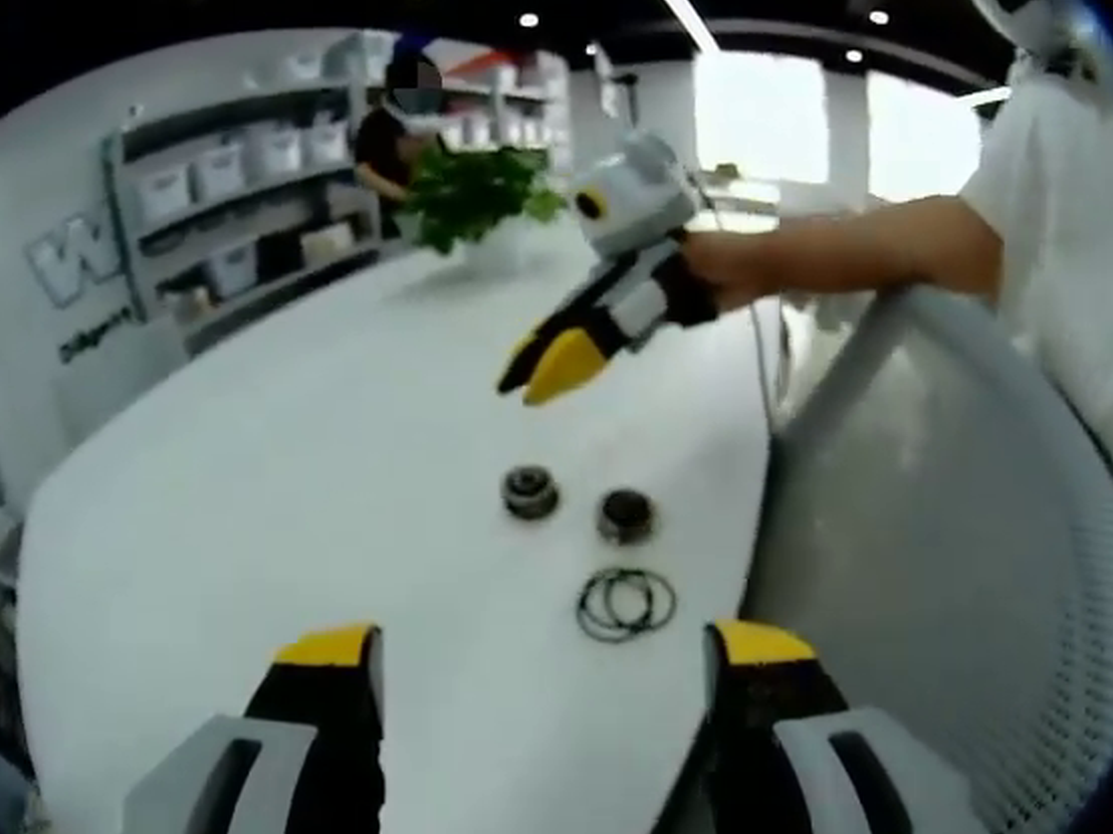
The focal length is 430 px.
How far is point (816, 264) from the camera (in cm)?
24.2
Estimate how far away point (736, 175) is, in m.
3.241
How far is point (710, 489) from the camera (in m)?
0.310
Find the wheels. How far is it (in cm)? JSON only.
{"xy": [529, 495], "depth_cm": 30.6}
